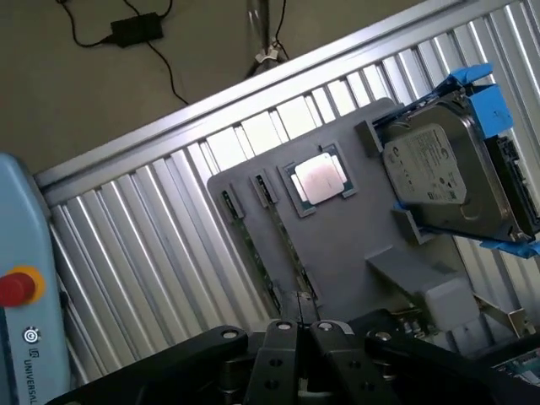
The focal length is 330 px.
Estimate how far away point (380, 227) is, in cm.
34.0
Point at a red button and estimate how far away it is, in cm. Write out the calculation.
Position in the image: (18, 286)
Endpoints: (17, 272), (17, 305)
Apparent size = 305 - 272 = 33 px
Actual size ≈ 2.9 cm
Depth = focal length · actual size / apparent size = 330 · 2.9 / 33 = 29.0 cm
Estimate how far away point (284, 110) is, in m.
0.340
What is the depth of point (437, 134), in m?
0.221
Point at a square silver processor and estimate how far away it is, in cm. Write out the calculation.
Position in the image: (319, 179)
Endpoints: (296, 189), (342, 168)
Apparent size = √((342 - 296)² + (189 - 168)²) = 51 px
Actual size ≈ 4.9 cm
Depth = focal length · actual size / apparent size = 330 · 4.9 / 51 = 31.7 cm
